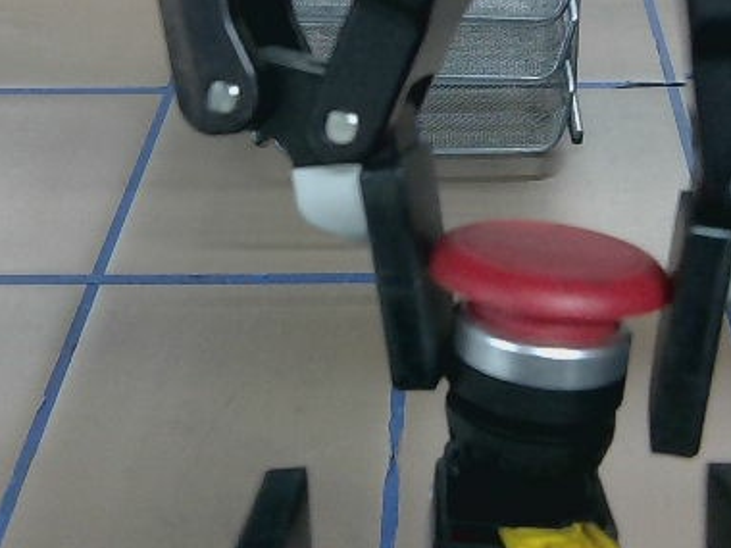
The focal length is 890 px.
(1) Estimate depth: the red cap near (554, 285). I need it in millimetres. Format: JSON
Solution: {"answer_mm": 139}
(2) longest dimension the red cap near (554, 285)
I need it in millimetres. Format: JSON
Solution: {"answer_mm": 38}
